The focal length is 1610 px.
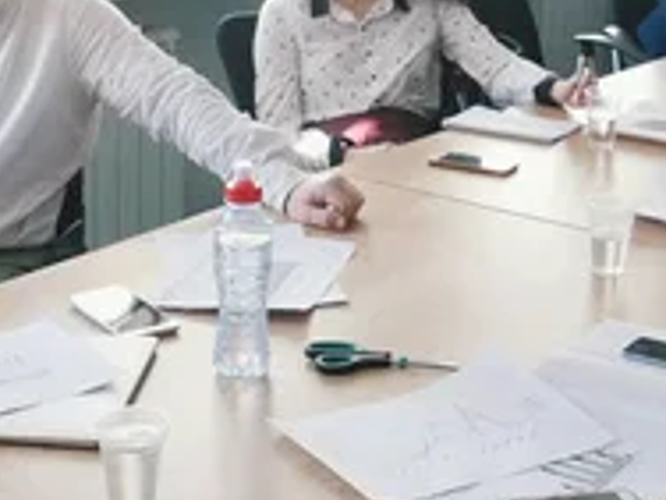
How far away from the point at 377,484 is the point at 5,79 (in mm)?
1464

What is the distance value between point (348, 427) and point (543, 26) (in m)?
3.93

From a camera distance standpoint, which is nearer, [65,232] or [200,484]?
[200,484]

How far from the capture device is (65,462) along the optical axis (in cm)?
166

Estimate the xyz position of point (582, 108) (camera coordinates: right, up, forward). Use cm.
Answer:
(49, 28, 316)

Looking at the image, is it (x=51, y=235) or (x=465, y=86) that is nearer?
(x=51, y=235)

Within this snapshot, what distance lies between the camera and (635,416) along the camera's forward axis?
1788 millimetres

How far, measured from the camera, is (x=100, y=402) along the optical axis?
1.80 m

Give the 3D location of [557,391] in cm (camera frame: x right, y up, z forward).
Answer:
(25, -16, 184)

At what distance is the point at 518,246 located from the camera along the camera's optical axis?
239 centimetres

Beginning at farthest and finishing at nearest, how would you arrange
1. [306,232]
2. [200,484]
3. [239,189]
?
1. [306,232]
2. [239,189]
3. [200,484]

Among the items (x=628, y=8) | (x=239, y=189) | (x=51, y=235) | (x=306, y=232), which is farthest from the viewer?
(x=628, y=8)

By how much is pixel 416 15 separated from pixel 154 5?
0.93m

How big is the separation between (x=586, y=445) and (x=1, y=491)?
0.60m

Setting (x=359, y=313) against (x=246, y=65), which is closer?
(x=359, y=313)

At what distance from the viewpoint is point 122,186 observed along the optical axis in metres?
3.98

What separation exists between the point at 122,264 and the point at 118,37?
2.43ft

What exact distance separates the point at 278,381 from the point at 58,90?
1.15m

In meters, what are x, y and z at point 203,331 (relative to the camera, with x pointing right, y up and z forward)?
(-0.16, -0.10, 2.02)

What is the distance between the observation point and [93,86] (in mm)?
2871

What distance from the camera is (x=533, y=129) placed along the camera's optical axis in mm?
3025

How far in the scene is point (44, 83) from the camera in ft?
9.28

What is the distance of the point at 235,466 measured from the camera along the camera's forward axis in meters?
1.66
